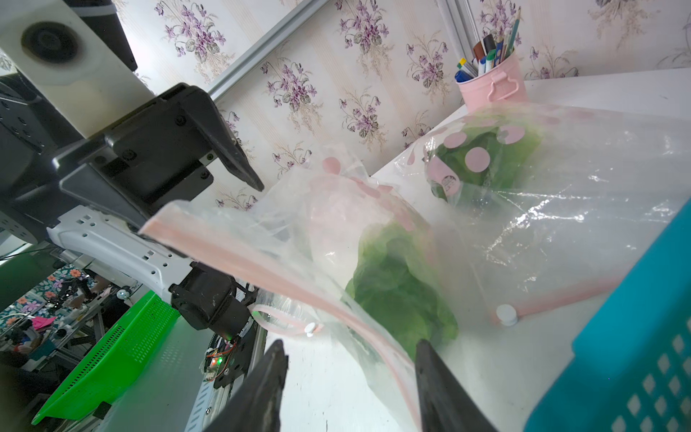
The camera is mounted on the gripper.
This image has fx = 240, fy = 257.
Question: How far from the surface at (349, 38) is the surface at (330, 26) in inches?
Answer: 2.1 inches

Question: How far from the surface at (318, 84) is the surface at (632, 413) in inches?
Answer: 27.5 inches

Question: How far from the surface at (556, 28) is the surface at (204, 17) in inches?
Answer: 28.7 inches

